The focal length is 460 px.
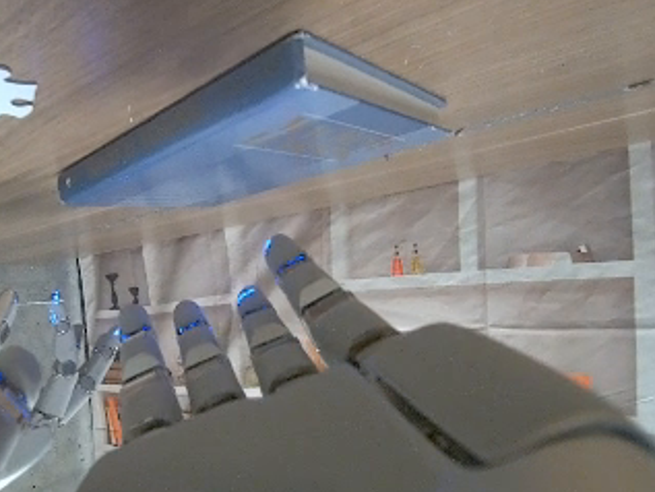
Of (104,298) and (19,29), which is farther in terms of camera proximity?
(104,298)

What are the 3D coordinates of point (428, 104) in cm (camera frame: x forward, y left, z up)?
(32.3, -5.7, 7.9)

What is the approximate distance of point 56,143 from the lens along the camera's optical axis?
0.960ft

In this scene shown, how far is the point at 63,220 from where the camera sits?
565 millimetres

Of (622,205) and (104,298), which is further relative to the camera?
(104,298)

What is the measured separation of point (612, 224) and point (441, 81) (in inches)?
16.17

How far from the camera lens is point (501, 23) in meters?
0.25

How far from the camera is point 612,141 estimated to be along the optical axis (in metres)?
0.59

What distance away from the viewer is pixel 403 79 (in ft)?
0.94

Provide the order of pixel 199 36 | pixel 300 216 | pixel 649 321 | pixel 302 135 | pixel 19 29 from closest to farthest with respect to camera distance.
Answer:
pixel 19 29 < pixel 199 36 < pixel 302 135 < pixel 649 321 < pixel 300 216

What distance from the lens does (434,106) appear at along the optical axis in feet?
1.09

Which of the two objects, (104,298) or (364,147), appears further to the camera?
(104,298)

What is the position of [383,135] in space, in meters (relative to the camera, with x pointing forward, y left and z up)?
(0.315, -0.030, 0.062)

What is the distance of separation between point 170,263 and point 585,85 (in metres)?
0.74

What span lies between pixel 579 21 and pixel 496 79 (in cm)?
6.3

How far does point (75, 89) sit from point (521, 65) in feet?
0.81

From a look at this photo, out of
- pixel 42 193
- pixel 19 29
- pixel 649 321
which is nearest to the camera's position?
pixel 19 29

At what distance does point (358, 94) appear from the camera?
23.7cm

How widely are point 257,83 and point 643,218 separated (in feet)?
1.77

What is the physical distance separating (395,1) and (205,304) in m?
0.74

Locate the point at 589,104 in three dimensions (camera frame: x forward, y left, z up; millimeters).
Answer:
(416, -186, 94)

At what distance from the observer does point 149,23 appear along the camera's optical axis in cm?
17.9

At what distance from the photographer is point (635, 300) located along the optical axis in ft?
2.02
